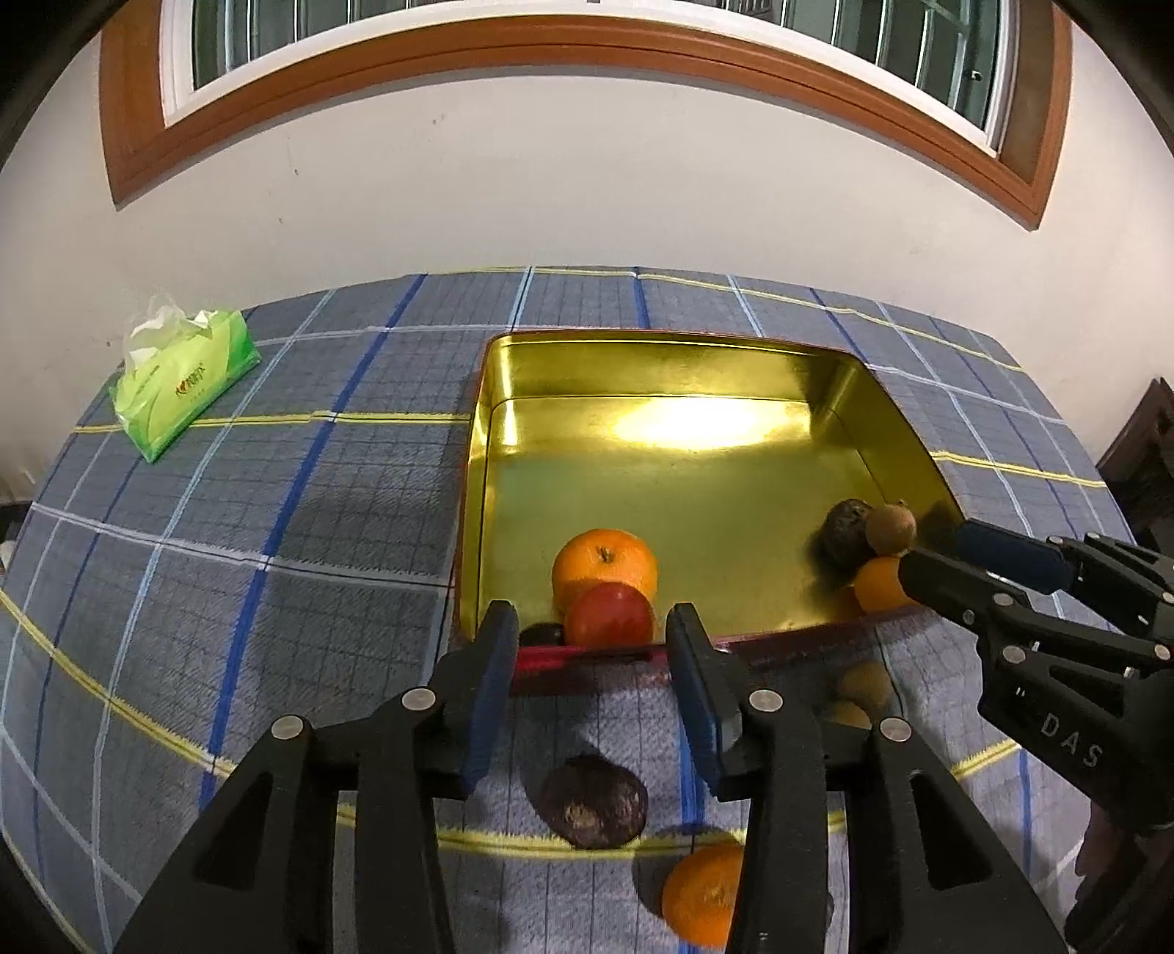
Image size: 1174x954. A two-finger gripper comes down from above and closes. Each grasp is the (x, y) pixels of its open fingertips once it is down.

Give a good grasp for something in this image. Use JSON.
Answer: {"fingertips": [[518, 795], [665, 805]]}

